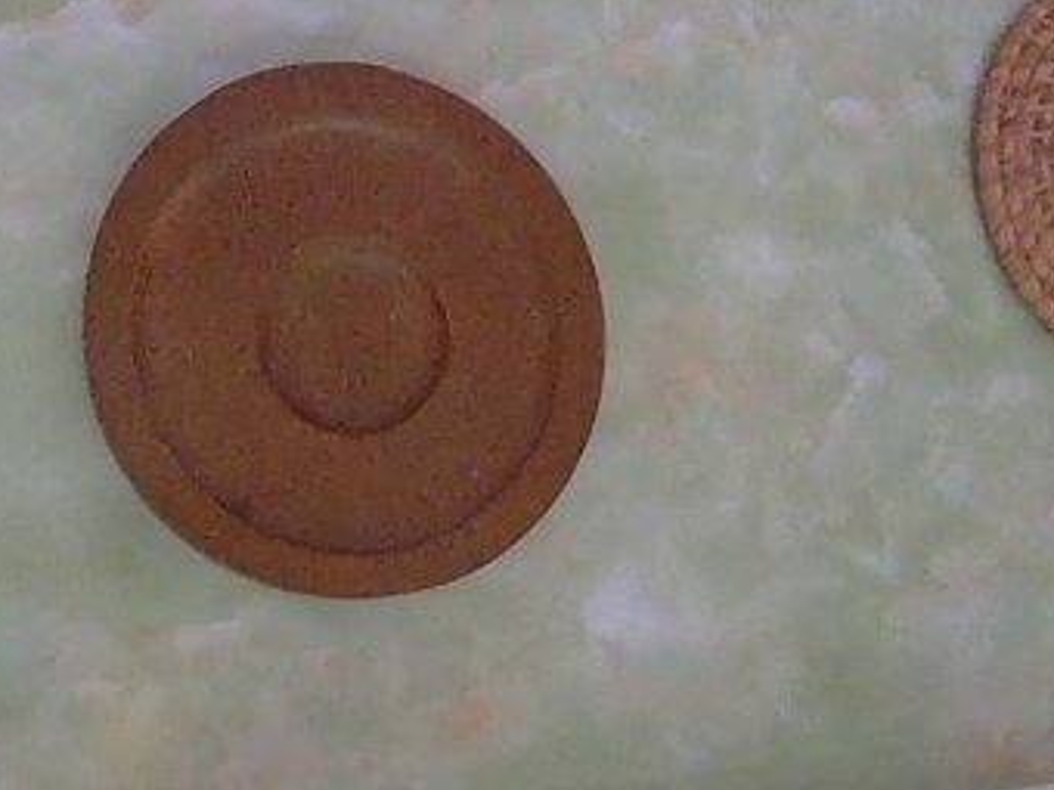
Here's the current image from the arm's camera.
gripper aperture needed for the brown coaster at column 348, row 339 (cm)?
10.8 centimeters

